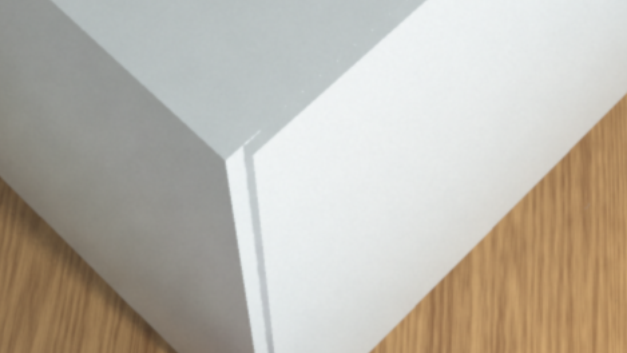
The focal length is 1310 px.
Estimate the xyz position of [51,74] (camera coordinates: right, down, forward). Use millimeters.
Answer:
(-79, -31, 401)

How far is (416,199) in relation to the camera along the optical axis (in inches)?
18.86

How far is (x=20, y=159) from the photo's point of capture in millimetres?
563

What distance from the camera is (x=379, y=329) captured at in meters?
0.591

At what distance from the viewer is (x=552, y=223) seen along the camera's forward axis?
0.636 m

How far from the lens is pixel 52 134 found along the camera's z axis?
467 mm

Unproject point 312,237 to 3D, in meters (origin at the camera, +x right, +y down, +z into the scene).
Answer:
(0.000, 0.019, 0.409)

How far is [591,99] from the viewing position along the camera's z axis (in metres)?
0.606

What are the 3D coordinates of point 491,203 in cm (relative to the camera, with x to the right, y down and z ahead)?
(8.1, 1.3, 59.2)

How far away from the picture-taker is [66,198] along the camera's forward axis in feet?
1.784

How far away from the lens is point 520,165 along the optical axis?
58.3 centimetres

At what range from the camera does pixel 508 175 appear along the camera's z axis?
57.9cm
